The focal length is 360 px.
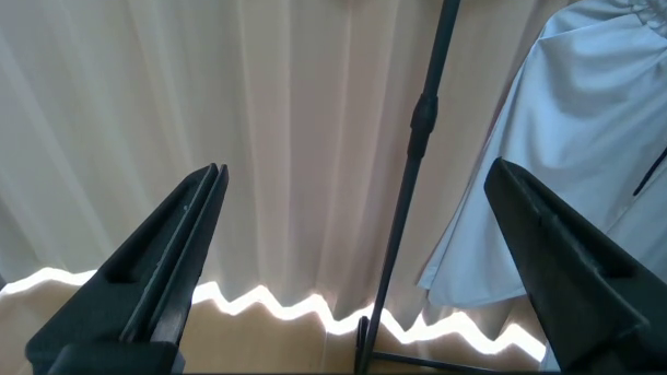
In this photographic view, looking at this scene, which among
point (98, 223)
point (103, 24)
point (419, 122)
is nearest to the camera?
point (419, 122)

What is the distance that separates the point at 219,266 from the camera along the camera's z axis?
110.7 cm

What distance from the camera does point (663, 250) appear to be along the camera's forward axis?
57.6cm

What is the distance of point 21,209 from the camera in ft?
3.439

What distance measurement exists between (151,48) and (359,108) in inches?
16.88

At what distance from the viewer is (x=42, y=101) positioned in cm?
81.1

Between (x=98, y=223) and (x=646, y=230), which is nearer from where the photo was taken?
(x=646, y=230)

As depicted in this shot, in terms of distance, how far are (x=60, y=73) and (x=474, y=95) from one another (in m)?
0.856

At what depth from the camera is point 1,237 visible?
1107mm

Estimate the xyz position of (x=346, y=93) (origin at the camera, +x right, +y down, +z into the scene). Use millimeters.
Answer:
(23, -193, 735)

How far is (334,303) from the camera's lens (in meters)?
1.153

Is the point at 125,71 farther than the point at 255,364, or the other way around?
the point at 255,364

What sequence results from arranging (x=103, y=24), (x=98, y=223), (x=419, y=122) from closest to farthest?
(x=419, y=122), (x=103, y=24), (x=98, y=223)

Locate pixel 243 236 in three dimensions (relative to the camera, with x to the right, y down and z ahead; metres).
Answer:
(-0.264, 0.142, 1.034)

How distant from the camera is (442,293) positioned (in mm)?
933

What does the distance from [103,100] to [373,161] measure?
2.012ft

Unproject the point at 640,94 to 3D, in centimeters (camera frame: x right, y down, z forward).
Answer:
(41.4, -12.6, 49.0)

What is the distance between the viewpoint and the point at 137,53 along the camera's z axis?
0.715 metres

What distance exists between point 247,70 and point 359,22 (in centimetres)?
24.0

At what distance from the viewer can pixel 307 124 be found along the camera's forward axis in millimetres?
755

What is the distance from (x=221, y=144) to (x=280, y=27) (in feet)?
1.067

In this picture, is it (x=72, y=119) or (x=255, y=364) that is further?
(x=255, y=364)

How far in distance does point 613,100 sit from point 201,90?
0.717 m
